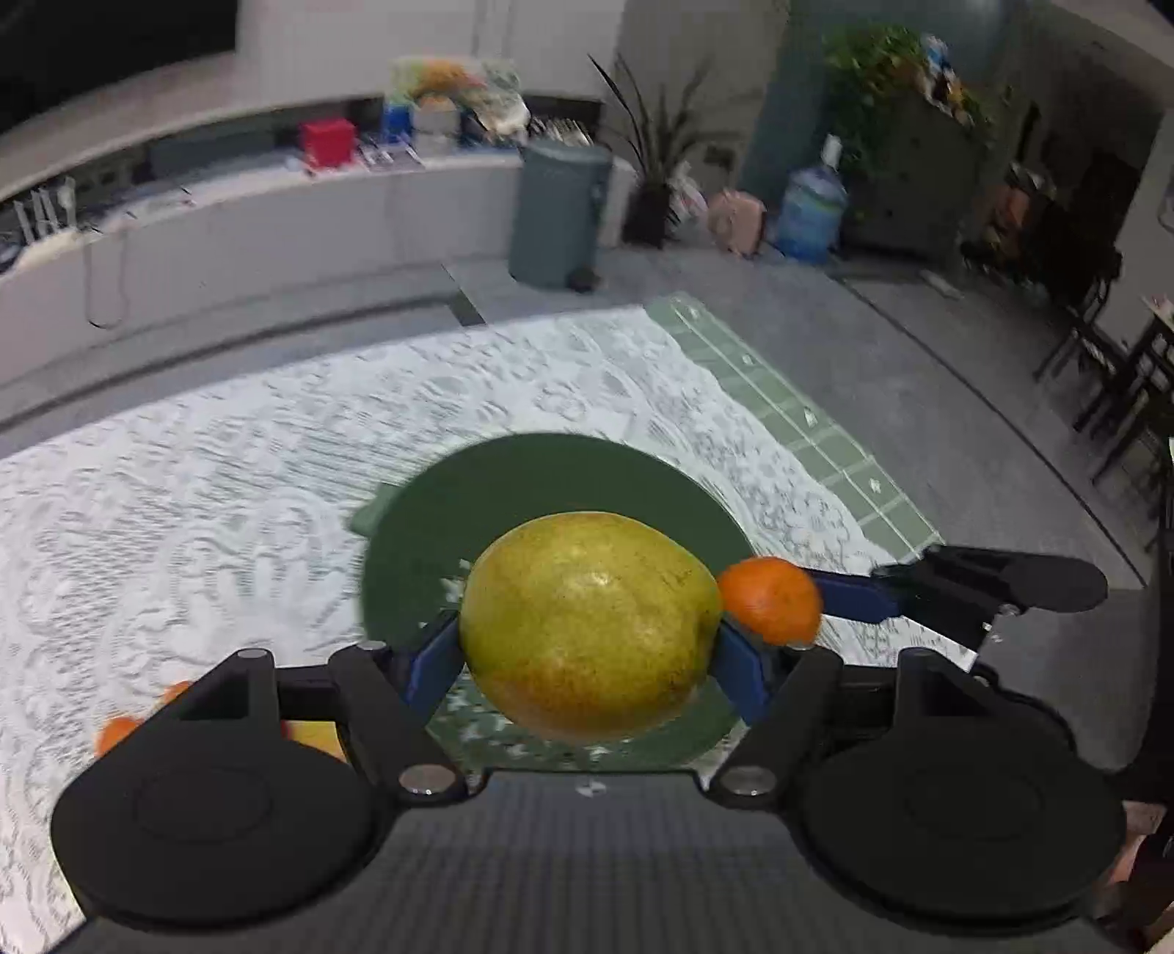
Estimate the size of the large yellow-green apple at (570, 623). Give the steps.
Physical span ≈ 6.2 cm
Edges: (464, 597), (709, 657)
Apparent span = √((709 - 464)² + (657 - 597)²) = 252 px
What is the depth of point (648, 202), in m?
1.71
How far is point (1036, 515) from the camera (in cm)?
125.2
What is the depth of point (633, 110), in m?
1.55
